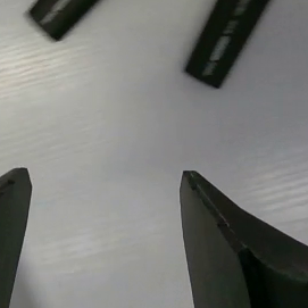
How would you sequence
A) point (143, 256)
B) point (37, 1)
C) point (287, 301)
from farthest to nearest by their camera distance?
point (143, 256)
point (37, 1)
point (287, 301)

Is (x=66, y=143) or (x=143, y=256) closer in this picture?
(x=66, y=143)

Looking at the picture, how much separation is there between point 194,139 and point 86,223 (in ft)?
0.281

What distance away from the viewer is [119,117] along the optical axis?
0.865ft

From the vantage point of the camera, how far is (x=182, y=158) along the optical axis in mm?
271

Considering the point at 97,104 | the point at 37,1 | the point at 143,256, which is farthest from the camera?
the point at 143,256

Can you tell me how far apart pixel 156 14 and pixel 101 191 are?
111 mm

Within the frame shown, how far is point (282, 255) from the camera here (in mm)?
82

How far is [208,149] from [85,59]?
0.295 feet

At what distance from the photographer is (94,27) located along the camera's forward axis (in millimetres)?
249

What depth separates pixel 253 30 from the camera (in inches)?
9.50

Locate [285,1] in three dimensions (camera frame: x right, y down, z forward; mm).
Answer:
(73, -85, 248)

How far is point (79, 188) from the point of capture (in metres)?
0.275

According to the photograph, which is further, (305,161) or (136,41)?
(305,161)

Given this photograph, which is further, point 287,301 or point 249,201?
point 249,201

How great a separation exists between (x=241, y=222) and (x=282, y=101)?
0.581ft

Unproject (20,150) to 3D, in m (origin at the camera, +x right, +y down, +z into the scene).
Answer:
(-0.081, -0.002, 0.268)

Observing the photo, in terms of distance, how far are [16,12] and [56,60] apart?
35 millimetres

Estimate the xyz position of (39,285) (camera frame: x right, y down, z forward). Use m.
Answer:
(-0.076, 0.086, 0.294)

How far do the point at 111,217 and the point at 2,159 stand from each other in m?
0.077

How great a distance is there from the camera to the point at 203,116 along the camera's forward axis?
10.42 inches

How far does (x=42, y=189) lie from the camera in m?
0.275

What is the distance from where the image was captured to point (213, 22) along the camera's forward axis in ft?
0.786
